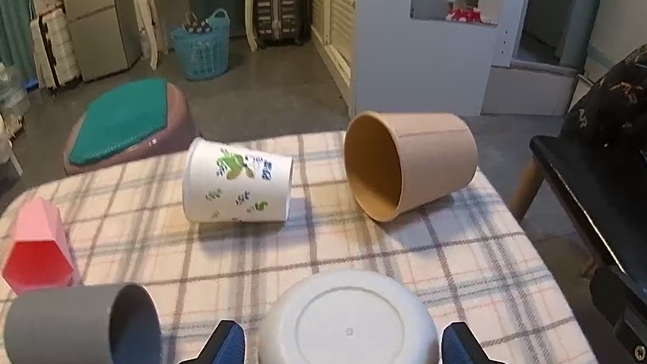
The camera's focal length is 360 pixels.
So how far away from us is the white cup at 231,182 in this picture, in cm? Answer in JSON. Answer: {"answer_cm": 25.4}
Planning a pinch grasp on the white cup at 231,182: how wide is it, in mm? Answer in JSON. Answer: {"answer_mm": 58}
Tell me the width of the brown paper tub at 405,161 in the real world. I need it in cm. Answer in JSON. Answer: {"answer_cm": 7.6}
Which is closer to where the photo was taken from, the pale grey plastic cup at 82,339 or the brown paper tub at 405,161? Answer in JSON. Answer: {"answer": "pale grey plastic cup"}
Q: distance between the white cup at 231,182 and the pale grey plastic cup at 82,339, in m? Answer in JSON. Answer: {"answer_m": 0.153}
